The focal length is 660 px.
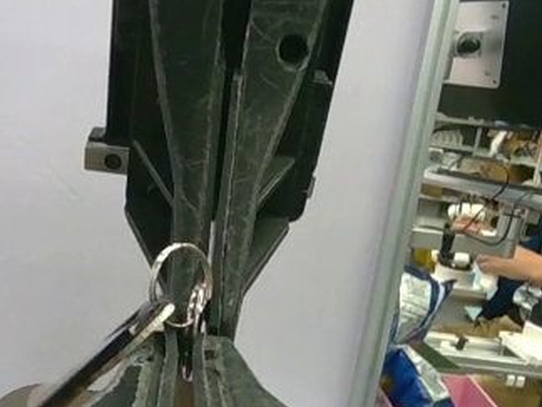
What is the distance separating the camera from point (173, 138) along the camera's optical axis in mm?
166

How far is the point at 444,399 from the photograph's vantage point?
917 mm

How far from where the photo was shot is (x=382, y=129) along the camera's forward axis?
0.87 meters

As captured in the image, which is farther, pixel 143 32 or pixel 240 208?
pixel 143 32

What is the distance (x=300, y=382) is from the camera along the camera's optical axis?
912 millimetres

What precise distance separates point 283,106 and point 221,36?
0.03 m

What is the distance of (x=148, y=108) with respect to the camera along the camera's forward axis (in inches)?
7.89

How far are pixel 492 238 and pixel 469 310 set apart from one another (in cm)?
90.4

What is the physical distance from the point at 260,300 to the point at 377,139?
259 millimetres

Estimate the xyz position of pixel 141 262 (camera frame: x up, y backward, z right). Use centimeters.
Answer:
(-7.7, -85.4, -17.2)

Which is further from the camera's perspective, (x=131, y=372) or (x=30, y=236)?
(x=30, y=236)

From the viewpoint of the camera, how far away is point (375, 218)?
88.8cm

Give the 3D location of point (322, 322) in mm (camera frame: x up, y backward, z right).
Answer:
(-163, -901, 69)

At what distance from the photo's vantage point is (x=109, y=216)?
2.763ft

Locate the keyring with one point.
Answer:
[181,285]

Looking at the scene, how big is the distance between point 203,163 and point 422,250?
939mm

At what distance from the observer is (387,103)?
86.8 cm

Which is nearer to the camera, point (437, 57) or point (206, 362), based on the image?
point (206, 362)
